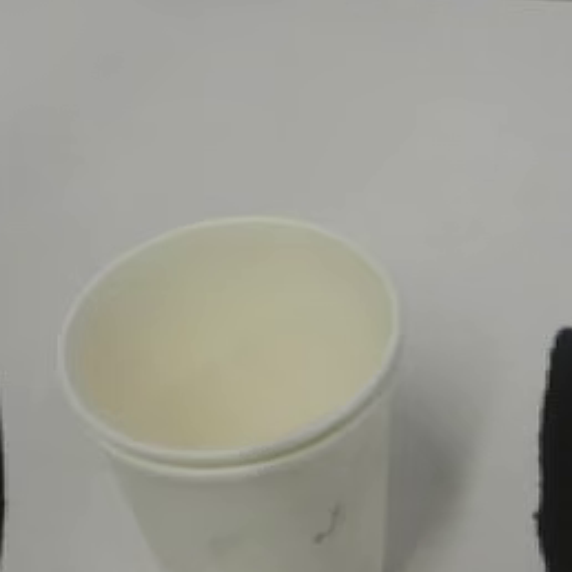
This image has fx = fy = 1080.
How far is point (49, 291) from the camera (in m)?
0.389
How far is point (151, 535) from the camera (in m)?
0.240
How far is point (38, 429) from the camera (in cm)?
33.5
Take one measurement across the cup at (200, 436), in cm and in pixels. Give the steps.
Physical size: about 6.4 cm
Edges: (89, 429), (385, 450)
Size in the image = sqrt((385 - 89)^2 + (450 - 429)^2) = 297 px
